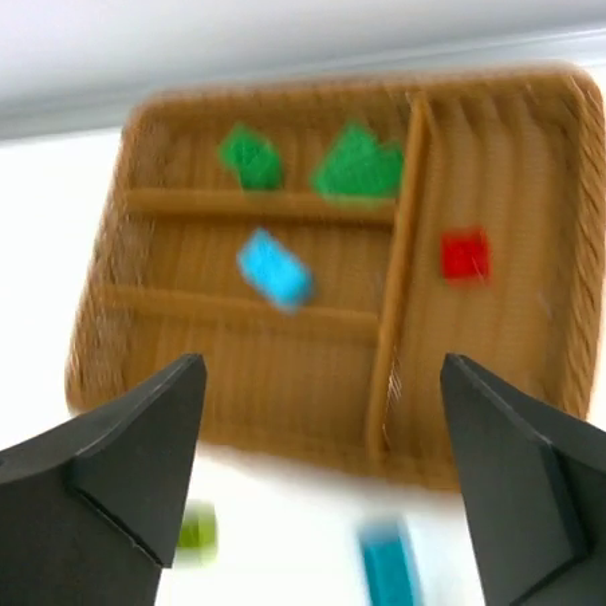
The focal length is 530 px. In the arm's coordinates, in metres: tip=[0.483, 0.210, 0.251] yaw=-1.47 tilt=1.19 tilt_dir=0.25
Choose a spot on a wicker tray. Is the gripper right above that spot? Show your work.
Wicker tray: pixel (329, 385)
Going straight down, the gripper lands at: (452, 420)
Gap right in the image: about -0.094 m
Gap up in the image: about 0.030 m
Image right, in the arm's axes = (cos(yaw), sin(yaw)) = (cos(-1.47), sin(-1.47)) = (0.101, -0.995)
Image up, in the arm's axes = (-sin(yaw), cos(yaw)) = (0.995, 0.101)
Move = gap right * image right + gap up * image up = -0.094 * (0.101, -0.995) + 0.030 * (0.995, 0.101) = (0.020, 0.097) m
New position = tip + move = (0.483, 0.210) + (0.020, 0.097) = (0.503, 0.307) m
Length of the move = sqrt(0.020^2 + 0.097^2) = 0.099 m
Lined up (within 0.02 m)? 0.099 >= 0.02, so no
